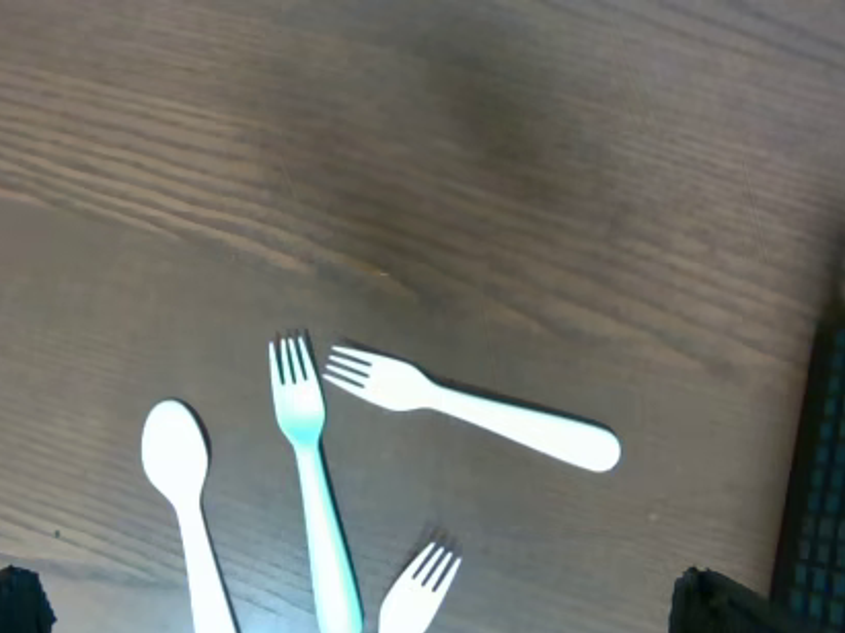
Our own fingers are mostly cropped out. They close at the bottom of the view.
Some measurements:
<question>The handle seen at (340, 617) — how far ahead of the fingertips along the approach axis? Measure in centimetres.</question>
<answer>Close to 18 centimetres.</answer>
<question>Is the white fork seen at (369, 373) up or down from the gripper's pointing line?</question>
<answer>Shift down.</answer>
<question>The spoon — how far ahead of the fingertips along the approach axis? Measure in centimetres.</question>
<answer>Close to 23 centimetres.</answer>
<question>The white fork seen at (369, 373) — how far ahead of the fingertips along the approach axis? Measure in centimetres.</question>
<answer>Close to 25 centimetres.</answer>
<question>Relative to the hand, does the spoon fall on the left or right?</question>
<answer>Left, judging by the image.</answer>
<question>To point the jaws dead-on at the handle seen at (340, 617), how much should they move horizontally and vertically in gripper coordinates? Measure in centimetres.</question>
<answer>Go 1 centimetre left and 19 centimetres down.</answer>
